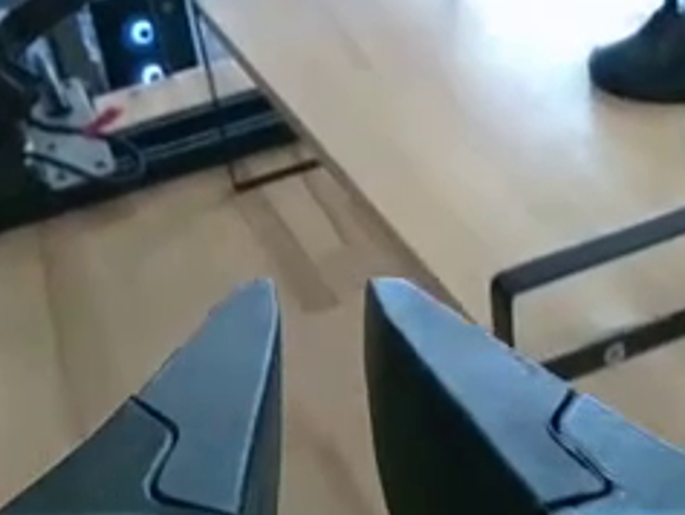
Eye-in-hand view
the point at [634, 99] distance to camera - 42 cm
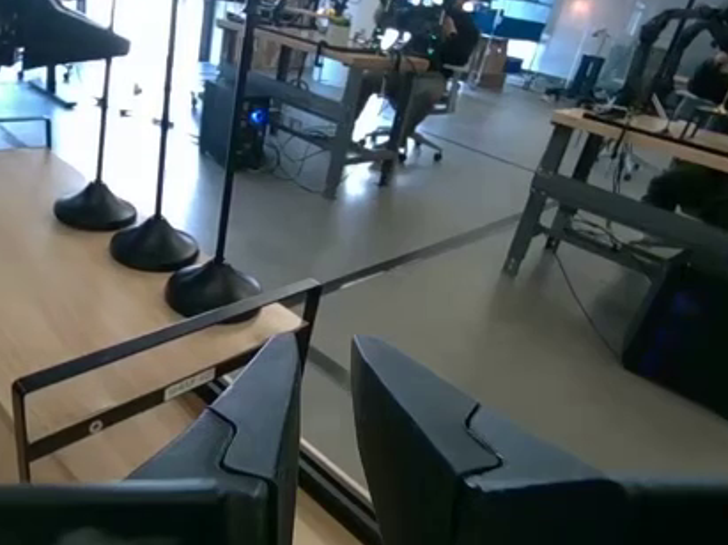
the point at [383, 73] distance to camera - 338 cm
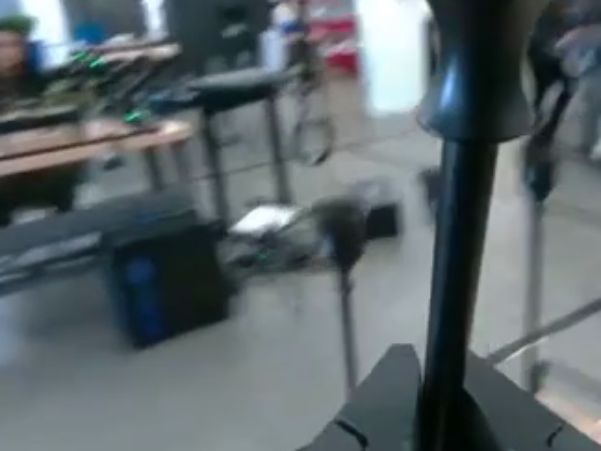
the point at [566, 329] distance to camera - 217 cm
